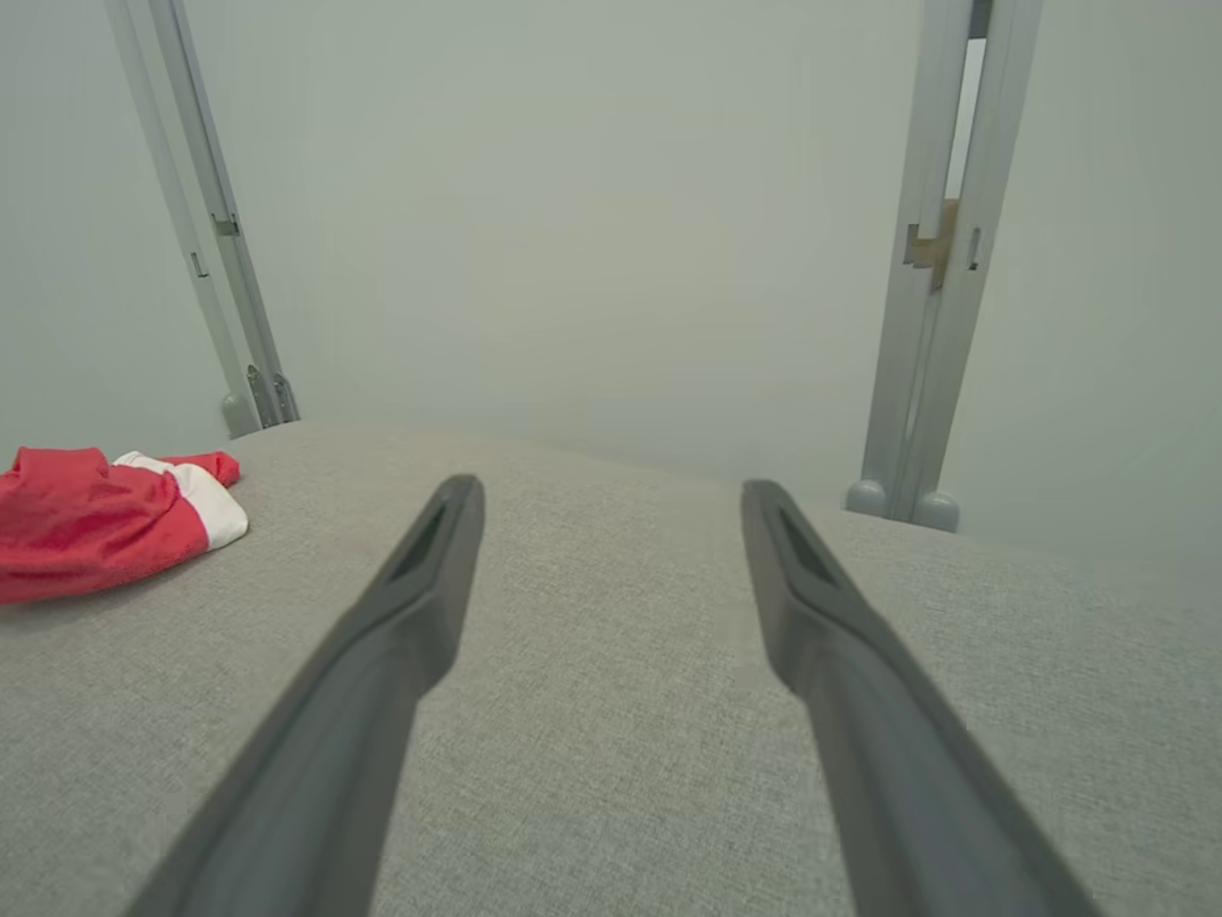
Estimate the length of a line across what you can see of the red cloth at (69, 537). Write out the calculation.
Actual size ≈ 8.4 cm
Endpoints: (57, 450), (77, 593)
Size in pixels = sqrt((77 - 57)^2 + (593 - 450)^2) = 144 px
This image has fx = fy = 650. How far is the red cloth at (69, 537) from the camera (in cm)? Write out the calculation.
Depth = focal length * actual size / size in pixels = 650 * 8.4 / 144 = 37.9 cm
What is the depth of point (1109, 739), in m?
0.247
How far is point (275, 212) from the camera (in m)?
0.979
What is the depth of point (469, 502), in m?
0.102
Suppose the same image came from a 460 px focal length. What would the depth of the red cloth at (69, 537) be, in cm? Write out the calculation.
Depth = focal length * actual size / size in pixels = 460 * 8.4 / 144 = 26.8 cm
